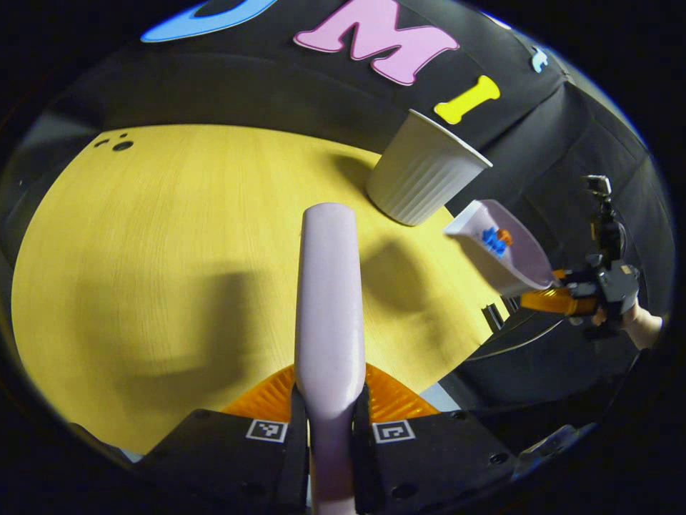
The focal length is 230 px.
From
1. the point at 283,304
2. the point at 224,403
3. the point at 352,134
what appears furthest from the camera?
the point at 352,134

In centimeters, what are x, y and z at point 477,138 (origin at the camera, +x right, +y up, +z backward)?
(52.3, 51.3, -64.8)

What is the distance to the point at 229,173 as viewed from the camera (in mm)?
348

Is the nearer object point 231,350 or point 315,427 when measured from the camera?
point 315,427

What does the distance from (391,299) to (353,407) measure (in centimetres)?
27.3

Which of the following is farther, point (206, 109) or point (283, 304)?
point (206, 109)

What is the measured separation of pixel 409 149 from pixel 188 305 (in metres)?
0.45

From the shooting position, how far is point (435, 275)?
1.468 ft

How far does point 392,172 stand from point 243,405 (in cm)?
46.6

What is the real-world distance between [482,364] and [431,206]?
1.08 metres

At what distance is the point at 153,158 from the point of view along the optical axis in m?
0.28

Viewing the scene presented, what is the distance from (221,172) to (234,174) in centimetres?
2.5

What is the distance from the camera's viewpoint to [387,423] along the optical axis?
63 millimetres

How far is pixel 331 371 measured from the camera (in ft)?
0.31

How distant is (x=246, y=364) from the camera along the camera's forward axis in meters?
0.20

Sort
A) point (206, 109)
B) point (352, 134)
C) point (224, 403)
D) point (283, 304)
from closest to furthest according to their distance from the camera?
1. point (224, 403)
2. point (283, 304)
3. point (206, 109)
4. point (352, 134)

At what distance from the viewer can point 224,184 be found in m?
0.33

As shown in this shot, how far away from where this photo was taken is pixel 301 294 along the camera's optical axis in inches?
4.62

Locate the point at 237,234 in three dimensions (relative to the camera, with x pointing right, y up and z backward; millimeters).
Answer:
(-143, 36, -286)

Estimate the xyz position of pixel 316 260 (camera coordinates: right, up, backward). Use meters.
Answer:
(-0.015, -0.002, -0.125)

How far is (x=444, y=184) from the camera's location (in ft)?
1.28

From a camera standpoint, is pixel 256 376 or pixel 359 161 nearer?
pixel 256 376

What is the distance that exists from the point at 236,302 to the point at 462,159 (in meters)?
0.42
